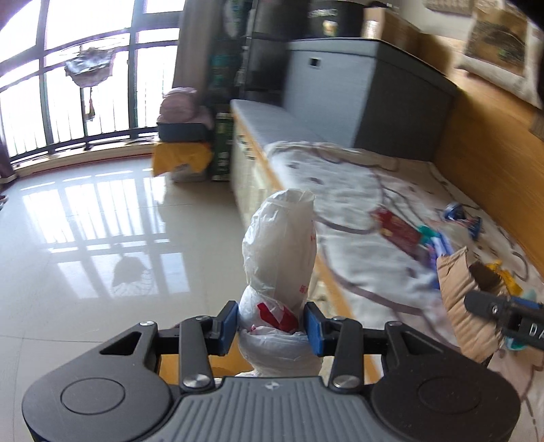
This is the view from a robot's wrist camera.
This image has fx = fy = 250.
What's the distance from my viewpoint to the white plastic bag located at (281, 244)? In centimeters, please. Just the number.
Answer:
12.7
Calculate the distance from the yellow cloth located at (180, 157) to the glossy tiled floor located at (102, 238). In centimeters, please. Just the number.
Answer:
62.1
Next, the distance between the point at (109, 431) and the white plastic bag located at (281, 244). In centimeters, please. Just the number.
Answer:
10.8
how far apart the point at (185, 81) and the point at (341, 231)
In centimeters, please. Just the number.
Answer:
167.7
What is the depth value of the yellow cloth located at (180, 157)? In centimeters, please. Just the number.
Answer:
130.7
